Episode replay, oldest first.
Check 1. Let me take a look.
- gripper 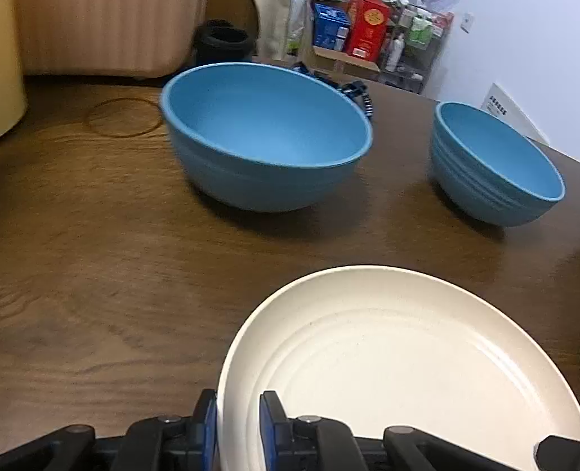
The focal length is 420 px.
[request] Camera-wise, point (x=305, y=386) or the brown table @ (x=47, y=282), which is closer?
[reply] Point (x=305, y=386) sits closer.
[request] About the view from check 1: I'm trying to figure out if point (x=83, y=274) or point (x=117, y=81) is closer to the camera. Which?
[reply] Point (x=83, y=274) is the nearer one.
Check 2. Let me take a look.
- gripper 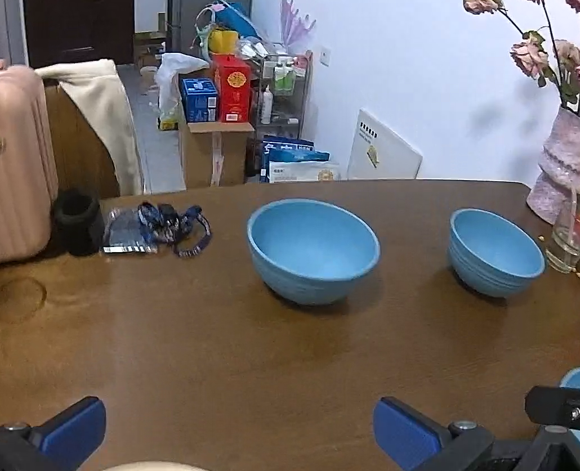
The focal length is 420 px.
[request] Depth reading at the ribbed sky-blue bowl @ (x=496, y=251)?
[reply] Its depth is about 59.5 centimetres.
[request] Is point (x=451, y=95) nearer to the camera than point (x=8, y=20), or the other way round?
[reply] Looks like point (x=451, y=95).
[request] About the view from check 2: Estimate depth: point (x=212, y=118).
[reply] I'd say 192.1 centimetres.
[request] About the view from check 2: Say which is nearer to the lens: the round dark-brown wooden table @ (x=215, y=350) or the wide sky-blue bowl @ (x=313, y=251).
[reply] The round dark-brown wooden table is closer to the camera.
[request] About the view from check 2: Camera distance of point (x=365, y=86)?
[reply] Looks like 161.4 centimetres.
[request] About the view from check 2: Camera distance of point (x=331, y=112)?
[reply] It's about 190.3 centimetres away.
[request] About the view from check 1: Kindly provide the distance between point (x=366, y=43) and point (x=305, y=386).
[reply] They're about 183.8 centimetres apart.
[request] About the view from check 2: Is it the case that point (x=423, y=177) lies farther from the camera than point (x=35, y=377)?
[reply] Yes
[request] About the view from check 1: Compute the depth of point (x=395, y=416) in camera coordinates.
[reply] Close to 17.6 centimetres.
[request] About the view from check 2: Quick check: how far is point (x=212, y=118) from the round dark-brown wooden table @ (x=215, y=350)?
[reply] About 167.9 centimetres apart.
